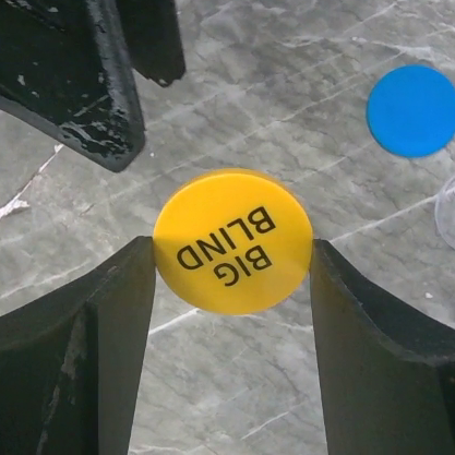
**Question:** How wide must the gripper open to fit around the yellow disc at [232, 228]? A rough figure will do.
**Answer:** 48 millimeters.

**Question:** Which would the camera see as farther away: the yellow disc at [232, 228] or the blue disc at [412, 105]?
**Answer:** The blue disc.

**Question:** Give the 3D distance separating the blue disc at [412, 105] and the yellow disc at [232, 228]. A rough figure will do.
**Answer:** 159 millimeters.

